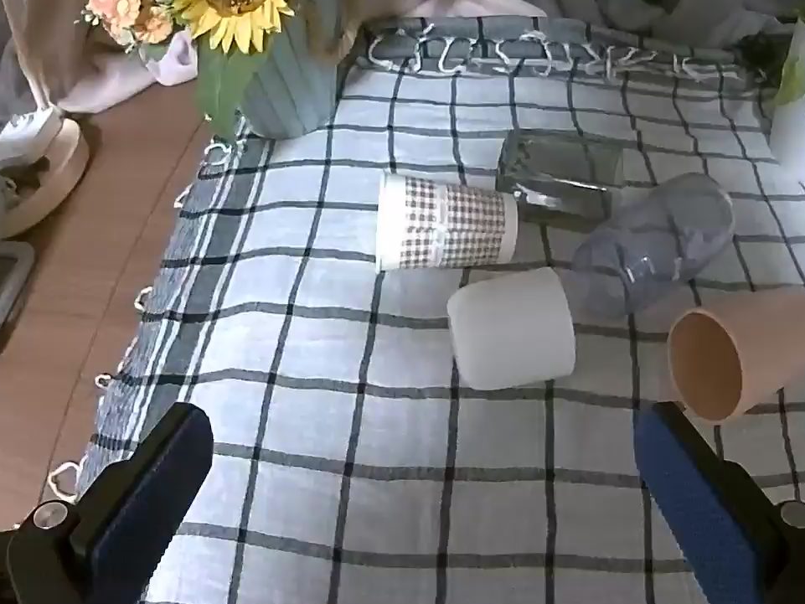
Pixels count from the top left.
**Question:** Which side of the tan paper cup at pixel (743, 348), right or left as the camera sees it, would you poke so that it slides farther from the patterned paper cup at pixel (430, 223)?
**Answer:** Left.

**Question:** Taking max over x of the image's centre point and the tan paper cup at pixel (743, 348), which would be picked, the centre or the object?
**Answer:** The object.

